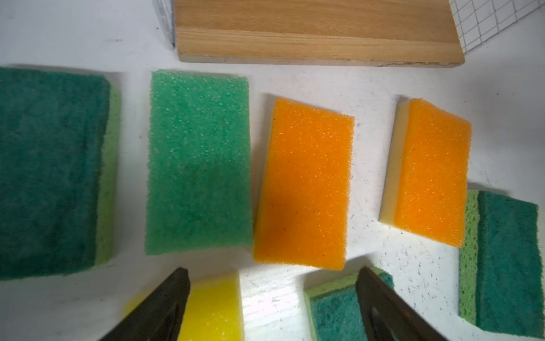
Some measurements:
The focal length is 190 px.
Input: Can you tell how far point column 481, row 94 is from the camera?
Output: Around 0.230 m.
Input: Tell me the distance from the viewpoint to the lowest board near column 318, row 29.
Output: Around 0.175 m.
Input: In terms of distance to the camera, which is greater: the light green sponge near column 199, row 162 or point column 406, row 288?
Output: Point column 406, row 288.
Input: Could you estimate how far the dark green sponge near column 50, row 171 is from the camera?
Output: Around 0.113 m.
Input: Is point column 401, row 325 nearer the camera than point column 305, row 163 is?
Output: Yes.
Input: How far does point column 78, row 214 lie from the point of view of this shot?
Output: Around 0.113 m.
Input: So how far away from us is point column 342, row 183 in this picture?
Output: Around 0.157 m.
